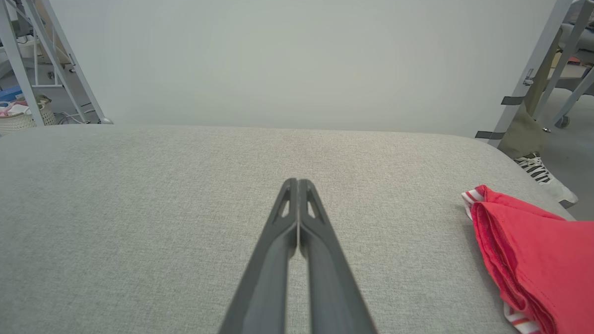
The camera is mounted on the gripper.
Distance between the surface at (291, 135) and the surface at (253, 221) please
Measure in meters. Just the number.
0.222

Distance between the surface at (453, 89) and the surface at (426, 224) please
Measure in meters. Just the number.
0.434

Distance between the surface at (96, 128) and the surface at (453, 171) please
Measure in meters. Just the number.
0.686

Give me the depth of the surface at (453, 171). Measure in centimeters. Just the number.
37.3

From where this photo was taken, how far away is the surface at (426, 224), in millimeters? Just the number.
286

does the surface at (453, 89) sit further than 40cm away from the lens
yes

